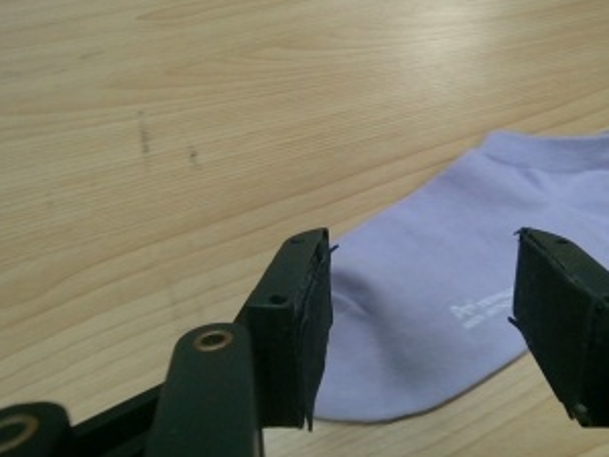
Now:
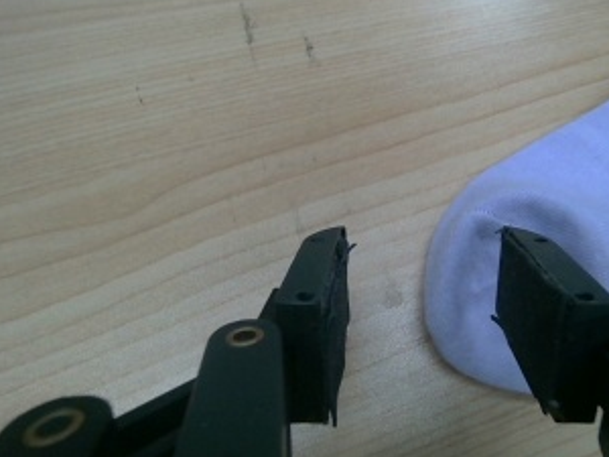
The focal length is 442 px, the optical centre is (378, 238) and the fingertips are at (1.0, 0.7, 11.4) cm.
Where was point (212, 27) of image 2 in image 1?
[115, 141]
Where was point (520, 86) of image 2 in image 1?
[358, 177]
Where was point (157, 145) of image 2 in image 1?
[61, 240]
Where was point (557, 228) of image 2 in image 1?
[358, 291]
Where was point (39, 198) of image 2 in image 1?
out of view
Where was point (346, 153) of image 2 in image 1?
[215, 239]
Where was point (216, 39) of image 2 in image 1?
[117, 151]
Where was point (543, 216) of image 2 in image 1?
[348, 283]
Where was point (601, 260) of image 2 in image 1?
[389, 314]
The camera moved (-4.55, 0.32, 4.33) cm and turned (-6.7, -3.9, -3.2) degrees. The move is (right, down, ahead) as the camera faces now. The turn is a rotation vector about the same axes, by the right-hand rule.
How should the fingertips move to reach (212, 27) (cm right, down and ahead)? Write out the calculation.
In image 1: (115, 141)
Lens distortion: small
Without the rotation = (115, 141) rotated by (6.7, 3.9, 3.2) degrees = (153, 76)
Parallax in x = 153 - 212 = -59 px
Pixels from centre = 153 - 378 = -225 px
Depth = (focal length * move right - pixels from centre * move ahead) / parallax = (442 * (-4.55) - (-225) * 4.33) / (-59) = (-2011.1 - (-974.25)) / (-59) = -1036.85 / (-59) = 17.6 cm
Right of the camera = (x - centre x) * depth / focal length = (212 - 378) * 17.6 / 442 = -6.6 cm
Down from the camera = (y - centre y) * depth / focal length = (27 - 238) * 17.6 / 442 = -8.4 cm
Offset = (right, down, depth) - fingertips = (-6.6, -8.4, 17.6) - (1.0, 0.7, 11.4) = (-7.6, -9.1, 6.2) cm
Between the fingers? no
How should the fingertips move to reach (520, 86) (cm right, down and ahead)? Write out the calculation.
In image 1: (358, 177)
Lens distortion: small
Without the rotation = (358, 177) rotated by (6.7, 3.9, 3.2) degrees = (393, 123)
Parallax in x = 393 - 520 = -127 px
Pixels from centre = 393 - 378 = 15 px
Depth = (focal length * move right - pixels from centre * move ahead) / parallax = (442 * (-4.55) - 15 * 4.33) / (-127) = (-2011.1 - 64.95) / (-127) = -2076.05 / (-127) = 16.3 cm
Right of the camera = (x - centre x) * depth / focal length = (520 - 378) * 16.3 / 442 = 5.2 cm
Down from the camera = (y - centre y) * depth / focal length = (86 - 238) * 16.3 / 442 = -5.6 cm
Offset = (right, down, depth) - fingertips = (5.2, -5.6, 16.3) - (1.0, 0.7, 11.4) = (4.2, -6.3, 4.9) cm
Between the fingers? no
